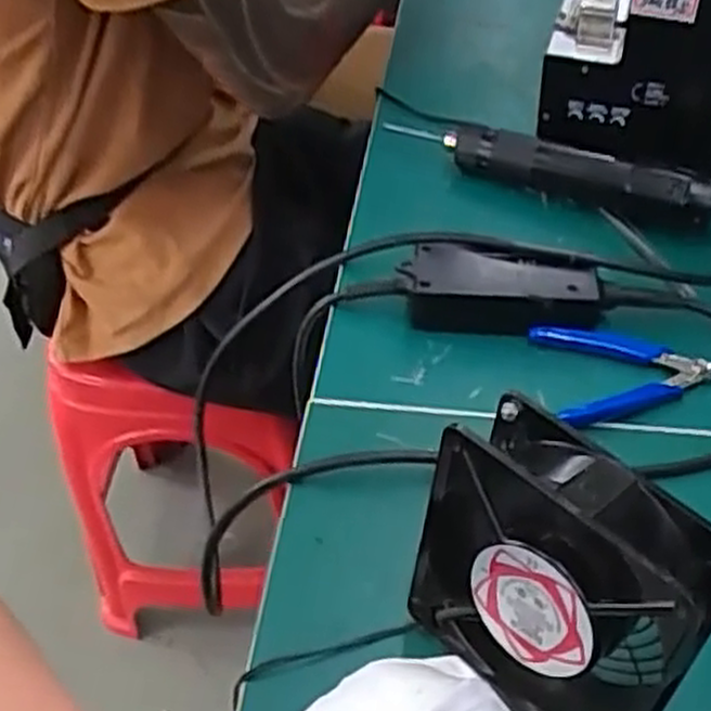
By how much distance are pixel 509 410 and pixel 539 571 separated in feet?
0.218

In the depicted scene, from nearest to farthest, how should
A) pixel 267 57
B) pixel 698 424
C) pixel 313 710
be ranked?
pixel 313 710
pixel 698 424
pixel 267 57

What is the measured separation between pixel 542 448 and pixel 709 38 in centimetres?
41.4

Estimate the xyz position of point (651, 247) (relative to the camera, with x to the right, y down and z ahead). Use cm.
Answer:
(21.7, -7.9, 62.7)

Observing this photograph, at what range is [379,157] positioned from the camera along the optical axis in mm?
718

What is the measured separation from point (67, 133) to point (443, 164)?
0.293m

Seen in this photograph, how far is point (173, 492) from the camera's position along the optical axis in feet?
4.972

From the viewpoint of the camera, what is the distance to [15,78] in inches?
28.65

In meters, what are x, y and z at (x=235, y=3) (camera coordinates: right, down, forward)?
(-0.075, -0.234, 0.659)

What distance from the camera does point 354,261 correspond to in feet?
1.943

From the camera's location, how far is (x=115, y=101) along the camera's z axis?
73.1cm

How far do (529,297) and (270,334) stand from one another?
1.120 ft

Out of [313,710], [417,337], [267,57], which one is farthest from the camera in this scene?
[267,57]

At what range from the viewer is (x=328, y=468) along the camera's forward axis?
0.462 metres

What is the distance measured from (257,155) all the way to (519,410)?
64.4 centimetres

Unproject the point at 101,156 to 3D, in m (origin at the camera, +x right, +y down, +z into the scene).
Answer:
(-0.197, -0.153, 0.776)

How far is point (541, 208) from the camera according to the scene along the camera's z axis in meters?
0.654

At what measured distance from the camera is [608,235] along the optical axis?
2.045ft

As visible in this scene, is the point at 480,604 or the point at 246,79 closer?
the point at 480,604

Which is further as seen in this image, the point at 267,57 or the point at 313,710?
the point at 267,57

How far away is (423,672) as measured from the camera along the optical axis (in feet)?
1.221

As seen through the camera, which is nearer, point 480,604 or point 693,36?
point 480,604

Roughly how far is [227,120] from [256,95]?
20.8 centimetres
